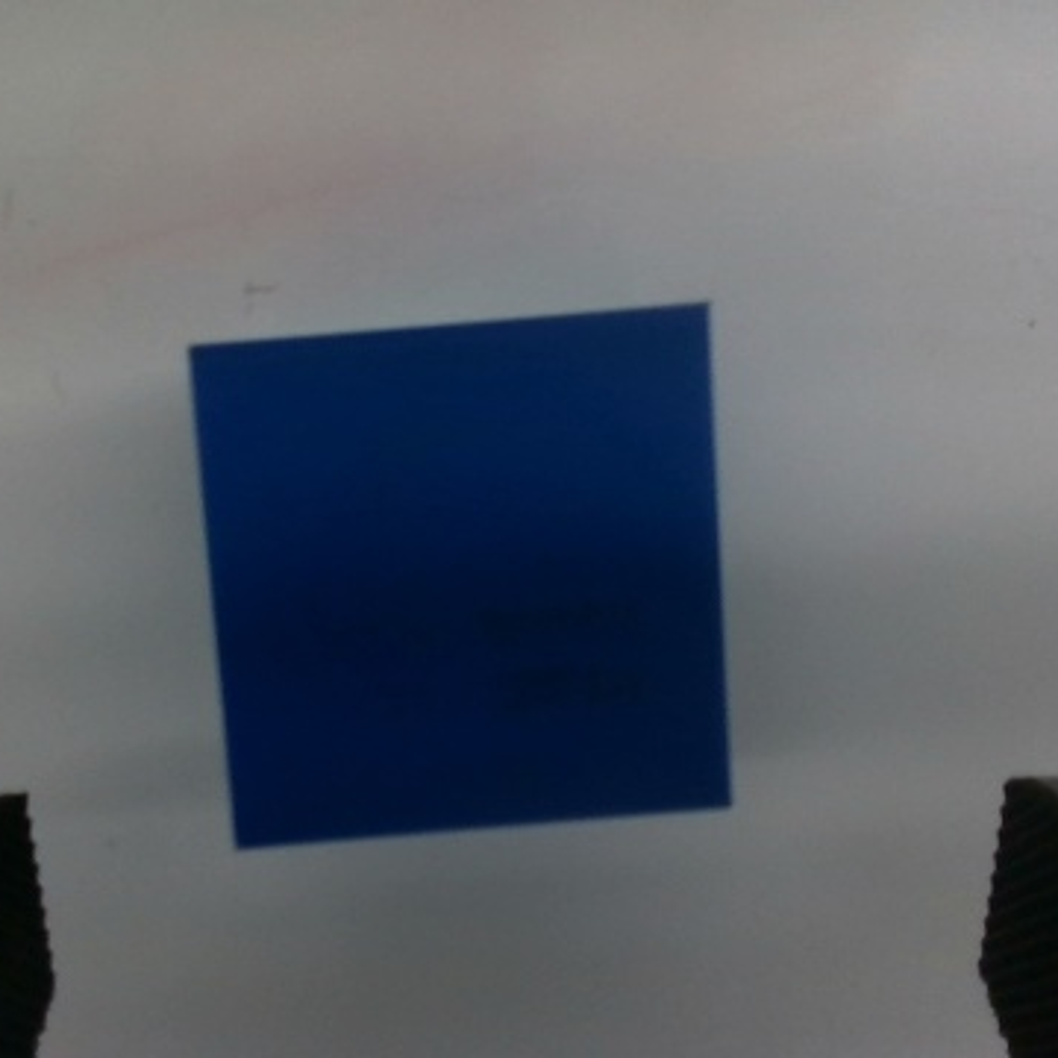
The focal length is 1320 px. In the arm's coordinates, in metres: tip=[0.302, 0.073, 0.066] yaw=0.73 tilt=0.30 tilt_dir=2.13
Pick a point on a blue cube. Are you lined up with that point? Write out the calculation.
Blue cube: at (465, 574)
Going straight down, the gripper lands at: (521, 845)
Gap right in the image ≈ -0.006 m
Gap up in the image ≈ 0.028 m
Image right, in the arm's axes = (cos(yaw), sin(yaw)) = (cos(0.73), sin(0.73)) = (0.745, 0.667)
Image up, in the arm's axes = (-sin(yaw), cos(yaw)) = (-0.667, 0.745)
Move = gap right × image right + gap up × image up = -0.006 × (0.745, 0.667) + 0.028 × (-0.667, 0.745) = (-0.023, 0.017) m
Goal = tip + move = (0.302, 0.073) + (-0.023, 0.017) = (0.279, 0.090) m
Length of the move = √((-0.023)² + 0.017²) = 0.029 m
Lined up (within 0.02 m)? 0.029 ≥ 0.02, so no
